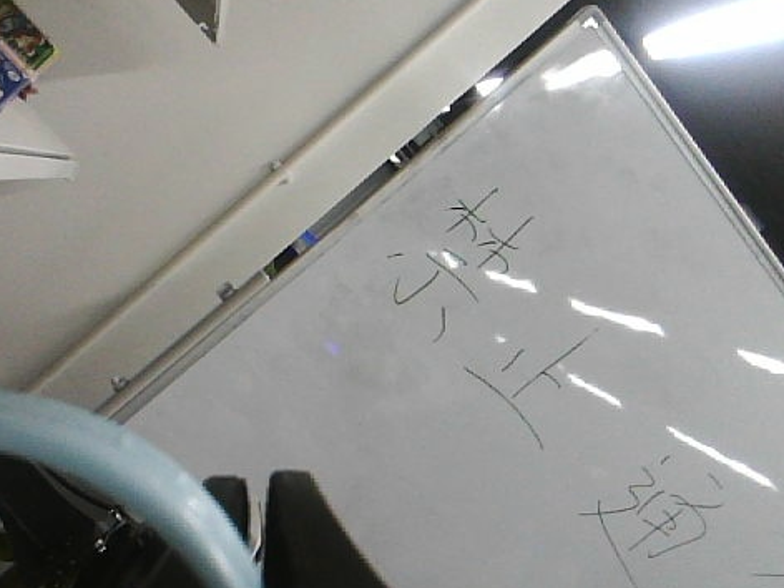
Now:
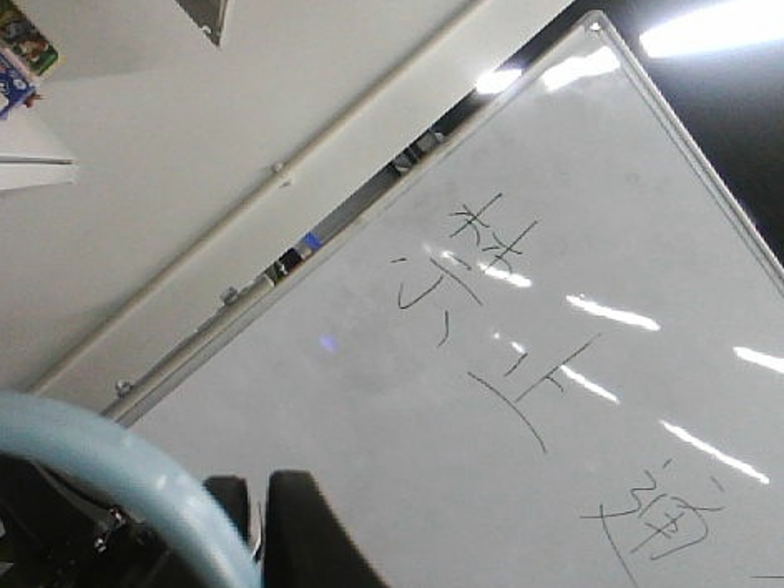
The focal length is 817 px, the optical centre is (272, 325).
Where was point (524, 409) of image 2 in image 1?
[520, 405]
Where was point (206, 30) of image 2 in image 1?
[203, 27]
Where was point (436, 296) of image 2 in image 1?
[432, 291]
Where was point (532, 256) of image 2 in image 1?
[528, 252]
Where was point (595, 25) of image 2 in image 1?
[590, 21]
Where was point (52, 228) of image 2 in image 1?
[50, 225]
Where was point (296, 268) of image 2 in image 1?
[292, 263]
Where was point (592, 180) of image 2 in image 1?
[588, 175]
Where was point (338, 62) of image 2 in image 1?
[335, 60]
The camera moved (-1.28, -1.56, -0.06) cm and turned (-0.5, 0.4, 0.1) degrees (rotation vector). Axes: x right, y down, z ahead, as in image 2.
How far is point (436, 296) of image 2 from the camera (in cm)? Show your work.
Same point in image 1: (432, 291)
Lens distortion: small
Without the rotation = (432, 291) rotated by (0.5, -0.4, -0.1) degrees = (426, 284)
Disparity in y = 284 - 296 = -12 px
Pixels from centre = 284 - 325 = -41 px
Depth = (focal length × move down - pixels from centre × move ahead) / disparity = (817 × (-1.56) - (-41) × (-0.06)) / (-12) = (-1274.52 - 2.46) / (-12) = -1276.98 / (-12) = 106.4 cm
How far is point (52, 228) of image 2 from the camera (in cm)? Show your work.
Same point in image 1: (50, 225)
Lens distortion: small
Without the rotation = (50, 225) rotated by (0.5, -0.4, -0.1) degrees = (43, 218)
Disparity in y = 218 - 228 = -10 px
Pixels from centre = 218 - 325 = -107 px
Depth = (focal length × move down - pixels from centre × move ahead) / disparity = (817 × (-1.56) - (-107) × (-0.06)) / (-10) = (-1274.52 - 6.42) / (-10) = -1280.94 / (-10) = 128.1 cm
